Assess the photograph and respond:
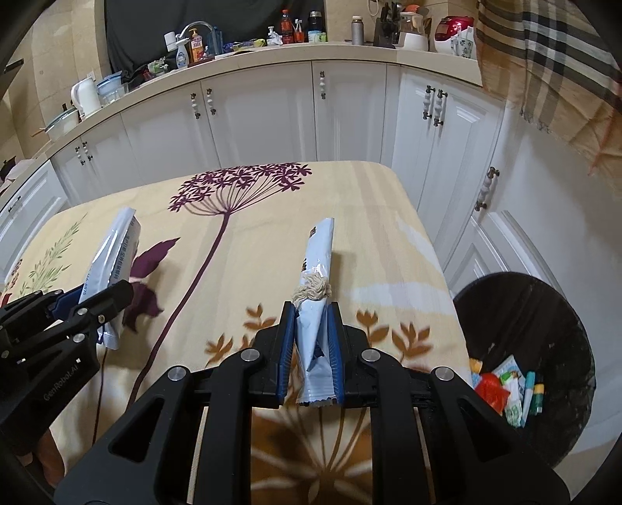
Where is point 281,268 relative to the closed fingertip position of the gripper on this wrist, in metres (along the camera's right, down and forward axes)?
(-0.023, -0.024, 0.042)

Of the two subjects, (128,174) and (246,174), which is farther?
(128,174)

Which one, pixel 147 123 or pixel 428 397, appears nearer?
pixel 428 397

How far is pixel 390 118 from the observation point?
2.843 ft

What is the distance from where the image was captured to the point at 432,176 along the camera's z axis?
688mm

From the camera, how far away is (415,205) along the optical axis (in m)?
0.860

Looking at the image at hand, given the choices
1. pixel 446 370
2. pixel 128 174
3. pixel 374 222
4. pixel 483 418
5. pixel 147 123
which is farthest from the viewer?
pixel 128 174

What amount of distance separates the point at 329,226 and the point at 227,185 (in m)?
0.160

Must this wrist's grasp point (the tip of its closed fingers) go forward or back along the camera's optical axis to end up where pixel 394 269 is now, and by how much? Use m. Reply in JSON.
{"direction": "forward", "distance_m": 0.033}

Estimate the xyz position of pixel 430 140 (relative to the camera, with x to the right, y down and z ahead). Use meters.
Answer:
(0.384, -0.356, 0.649)

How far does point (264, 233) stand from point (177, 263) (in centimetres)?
8.2

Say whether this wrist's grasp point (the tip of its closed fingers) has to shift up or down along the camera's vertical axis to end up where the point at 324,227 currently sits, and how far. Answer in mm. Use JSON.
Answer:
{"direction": "up", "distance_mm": 51}

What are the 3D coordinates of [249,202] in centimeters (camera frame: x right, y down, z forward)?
(-6.2, -4.8, 23.0)

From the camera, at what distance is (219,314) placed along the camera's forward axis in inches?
5.81

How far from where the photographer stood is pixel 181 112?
2.501 feet

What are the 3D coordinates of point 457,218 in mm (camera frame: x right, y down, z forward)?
(409, -89, 582)

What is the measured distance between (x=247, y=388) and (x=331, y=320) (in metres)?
0.050

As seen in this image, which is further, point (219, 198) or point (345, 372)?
point (219, 198)

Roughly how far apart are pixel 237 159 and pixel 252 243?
36.29 inches

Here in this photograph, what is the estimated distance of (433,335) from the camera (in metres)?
0.125

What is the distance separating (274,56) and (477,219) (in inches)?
33.12

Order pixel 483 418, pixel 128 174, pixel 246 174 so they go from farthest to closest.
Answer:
pixel 128 174
pixel 246 174
pixel 483 418

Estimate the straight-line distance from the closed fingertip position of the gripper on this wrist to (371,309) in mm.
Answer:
38

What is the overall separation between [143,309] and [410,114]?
0.943 m

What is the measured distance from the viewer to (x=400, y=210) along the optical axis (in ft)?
0.674

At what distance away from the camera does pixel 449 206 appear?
616mm

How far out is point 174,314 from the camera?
0.147m
